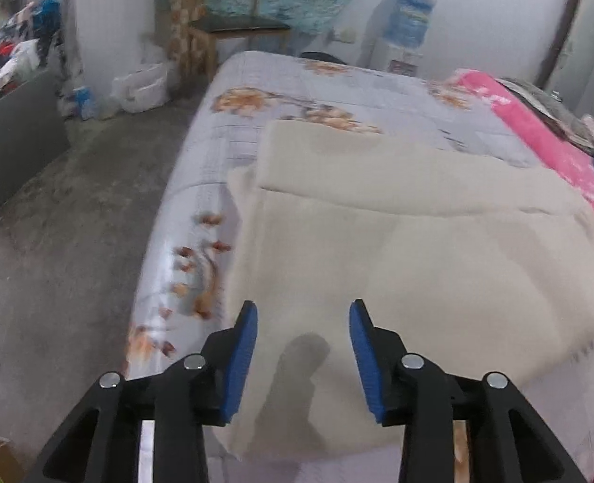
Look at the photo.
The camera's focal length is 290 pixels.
**What's the 3D distance pixel (206, 227) to pixel (155, 185)? No need to be exact. Don't use digits.**
eighty-two centimetres

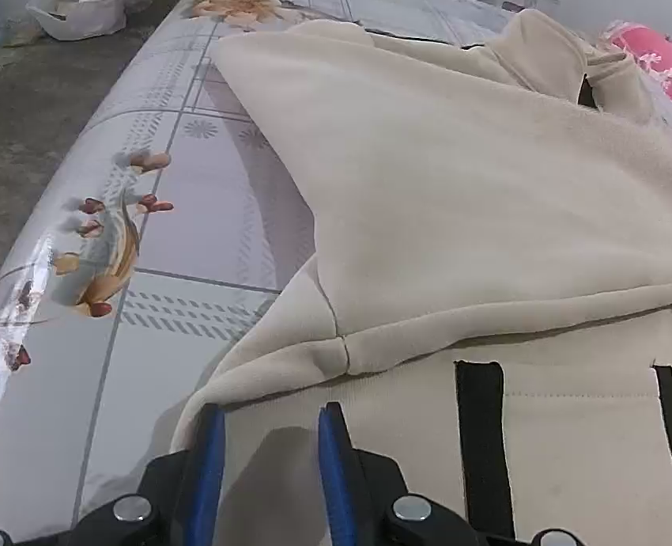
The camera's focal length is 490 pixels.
**What's the 3D distance pixel (481, 342) to pixel (429, 139)? No need to be exact. Don't use digits.**
ten centimetres

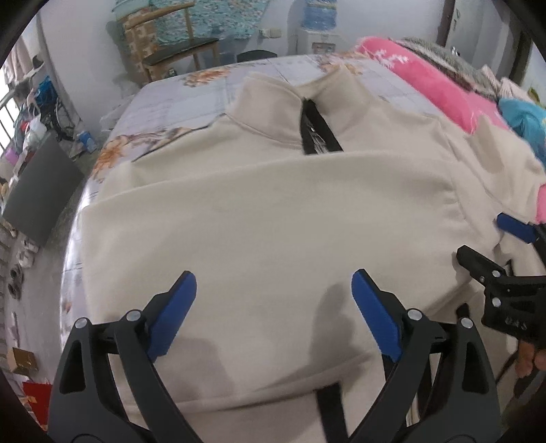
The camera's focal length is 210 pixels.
**What's the 3D distance pixel (235, 160) to pixel (268, 249)? No need to be exact. Don't use digits.**
ten centimetres

